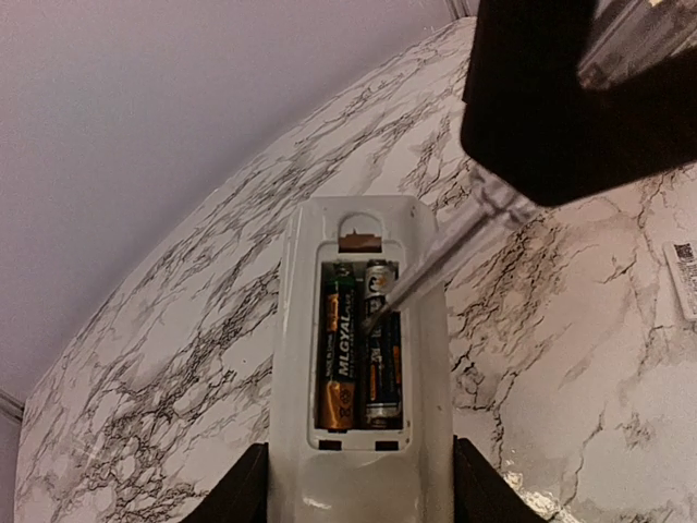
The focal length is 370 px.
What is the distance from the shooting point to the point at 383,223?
4.26 inches

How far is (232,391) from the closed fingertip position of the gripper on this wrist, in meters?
0.174

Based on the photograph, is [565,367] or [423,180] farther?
[423,180]

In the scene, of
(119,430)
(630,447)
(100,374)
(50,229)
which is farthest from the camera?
(50,229)

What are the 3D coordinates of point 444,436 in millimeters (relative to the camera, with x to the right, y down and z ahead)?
(22, 42, 84)

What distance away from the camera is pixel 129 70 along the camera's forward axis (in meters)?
0.407

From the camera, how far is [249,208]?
418 mm

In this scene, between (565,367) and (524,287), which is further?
(524,287)

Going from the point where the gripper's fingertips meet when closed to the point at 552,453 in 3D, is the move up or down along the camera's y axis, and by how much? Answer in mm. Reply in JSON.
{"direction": "down", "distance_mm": 26}

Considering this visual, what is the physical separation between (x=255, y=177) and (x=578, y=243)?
1.336 feet

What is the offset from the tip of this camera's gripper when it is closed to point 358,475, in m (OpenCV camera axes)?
(0.000, -0.005, -0.017)

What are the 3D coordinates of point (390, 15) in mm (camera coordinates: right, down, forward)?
(67, -478, 581)

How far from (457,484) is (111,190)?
0.574 m

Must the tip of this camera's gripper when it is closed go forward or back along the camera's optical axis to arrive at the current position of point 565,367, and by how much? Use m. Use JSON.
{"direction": "forward", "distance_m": 0.058}

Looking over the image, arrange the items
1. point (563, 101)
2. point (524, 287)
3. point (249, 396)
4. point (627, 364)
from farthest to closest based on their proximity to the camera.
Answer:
point (249, 396)
point (524, 287)
point (627, 364)
point (563, 101)

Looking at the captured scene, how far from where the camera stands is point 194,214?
503 millimetres

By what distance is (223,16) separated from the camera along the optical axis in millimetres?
445

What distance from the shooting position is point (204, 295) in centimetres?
34.2

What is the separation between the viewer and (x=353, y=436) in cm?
8.2

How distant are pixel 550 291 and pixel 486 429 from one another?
8.2 cm

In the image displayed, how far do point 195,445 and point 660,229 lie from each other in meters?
0.332

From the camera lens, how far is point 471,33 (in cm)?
51.8

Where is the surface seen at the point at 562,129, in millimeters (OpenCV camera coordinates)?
(21, -14, 32)

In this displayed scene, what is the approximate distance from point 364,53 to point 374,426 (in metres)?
0.662

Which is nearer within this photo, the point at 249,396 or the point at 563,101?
the point at 563,101

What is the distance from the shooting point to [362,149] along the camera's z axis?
38.3 centimetres

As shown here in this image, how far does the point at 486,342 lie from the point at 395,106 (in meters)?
0.343
